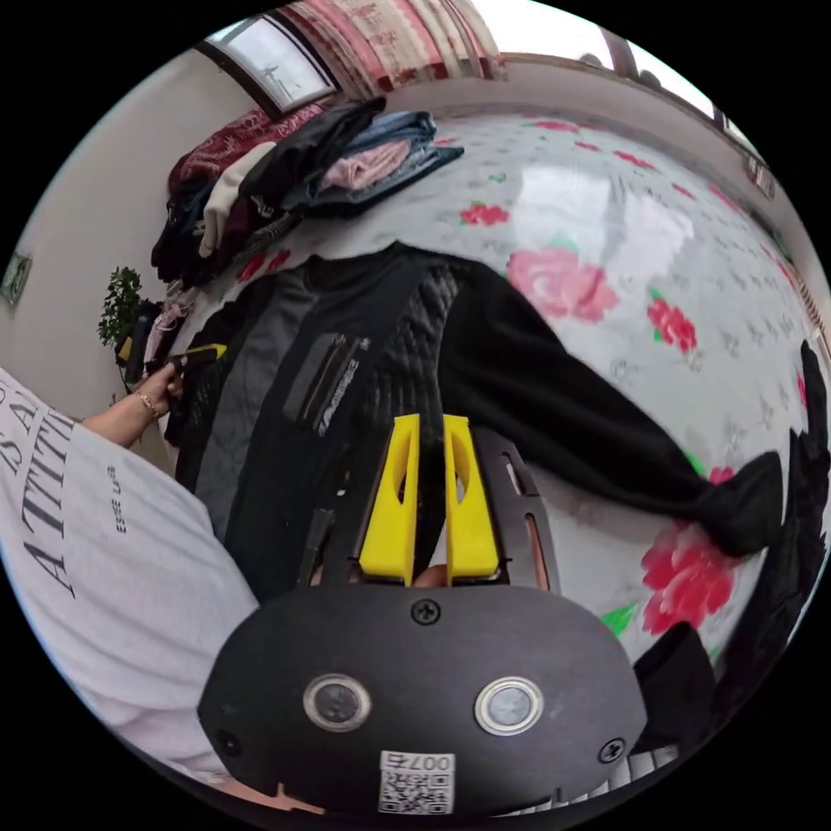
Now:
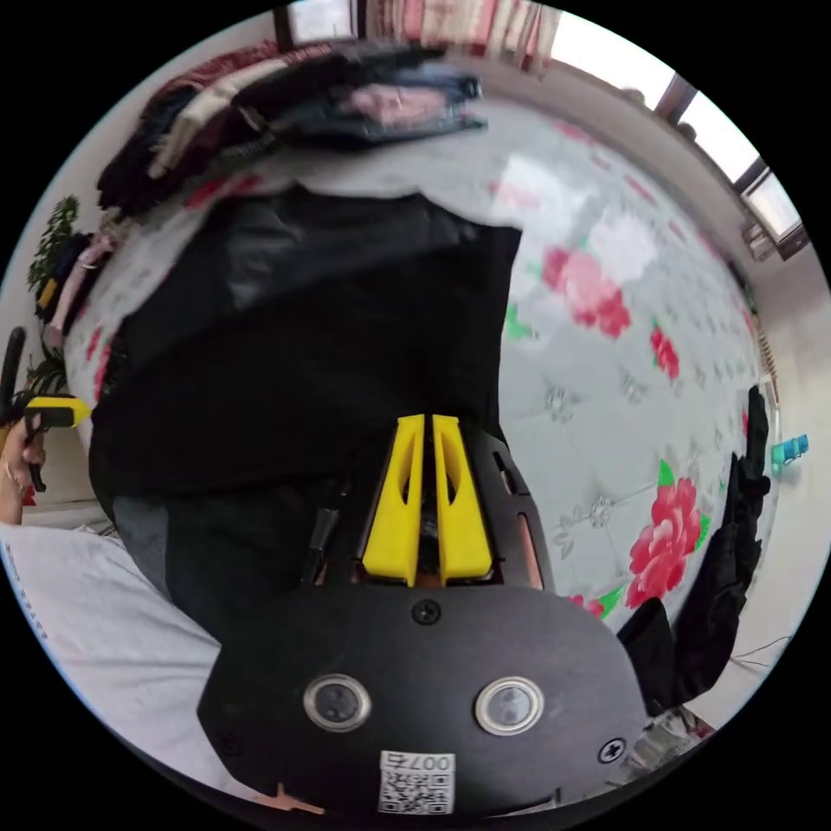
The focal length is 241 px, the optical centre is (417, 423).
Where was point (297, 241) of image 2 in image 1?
[315, 303]
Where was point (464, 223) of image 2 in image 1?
[438, 258]
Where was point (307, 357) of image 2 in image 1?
[321, 388]
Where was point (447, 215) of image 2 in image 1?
[423, 254]
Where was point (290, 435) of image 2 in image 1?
[309, 443]
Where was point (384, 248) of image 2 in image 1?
[374, 297]
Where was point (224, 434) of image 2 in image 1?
[270, 445]
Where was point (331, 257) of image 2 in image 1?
[338, 312]
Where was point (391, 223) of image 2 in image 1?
[380, 274]
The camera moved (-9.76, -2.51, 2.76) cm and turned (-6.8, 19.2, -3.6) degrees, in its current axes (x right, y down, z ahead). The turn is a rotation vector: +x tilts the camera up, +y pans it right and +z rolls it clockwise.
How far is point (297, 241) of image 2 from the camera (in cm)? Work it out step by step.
Match in image 1: (315, 303)
Lens distortion: too large to triangulate
Estimated depth ~ 19.5 cm
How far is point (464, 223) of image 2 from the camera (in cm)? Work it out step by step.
Match in image 1: (438, 258)
Lens distortion: too large to triangulate
Estimated depth ~ 21.4 cm
